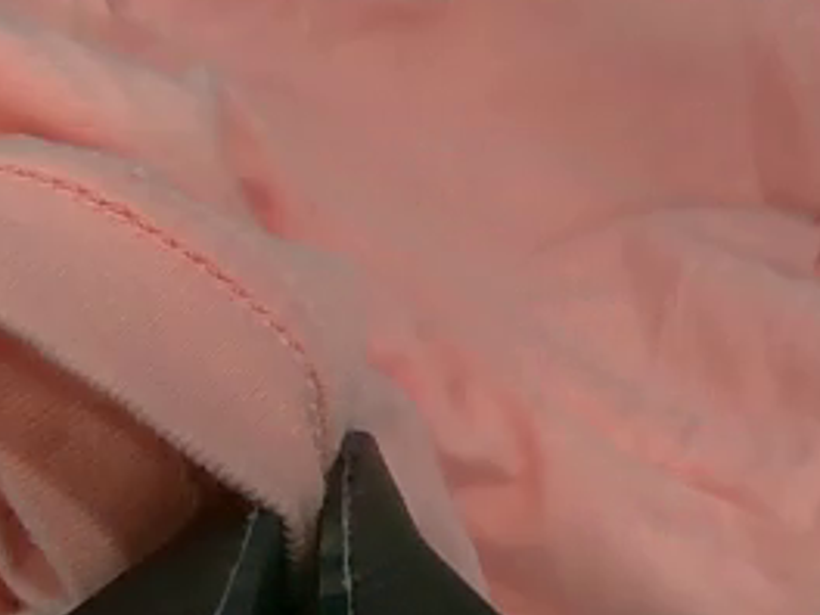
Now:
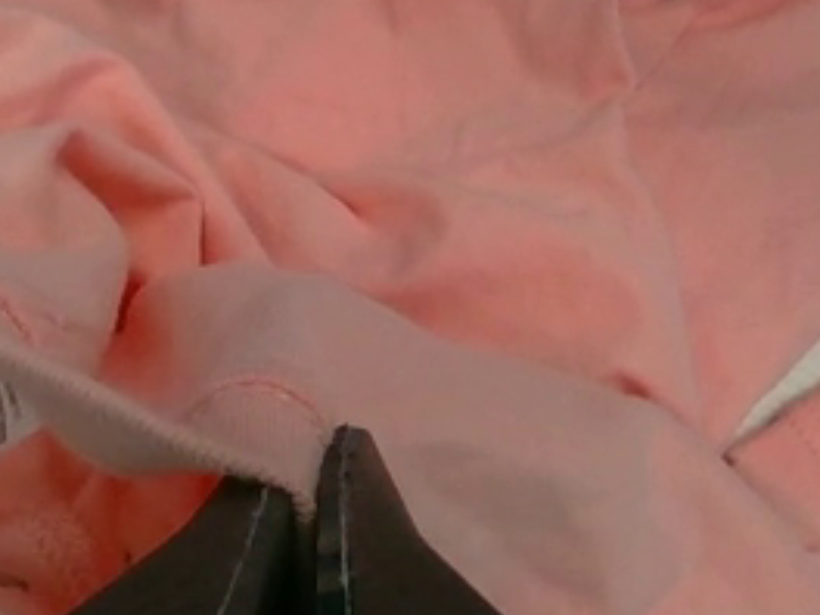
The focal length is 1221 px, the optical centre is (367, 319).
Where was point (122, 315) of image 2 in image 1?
hidden
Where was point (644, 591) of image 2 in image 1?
out of view
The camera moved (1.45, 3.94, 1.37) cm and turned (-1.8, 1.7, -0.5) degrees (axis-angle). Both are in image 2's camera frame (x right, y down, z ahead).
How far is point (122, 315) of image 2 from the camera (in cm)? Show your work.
In image 1: hidden, so can't triangulate
Estimated depth ≈ 21.6 cm
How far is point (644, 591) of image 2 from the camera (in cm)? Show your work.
In image 1: out of view, so can't triangulate
Estimated depth ≈ 25.2 cm
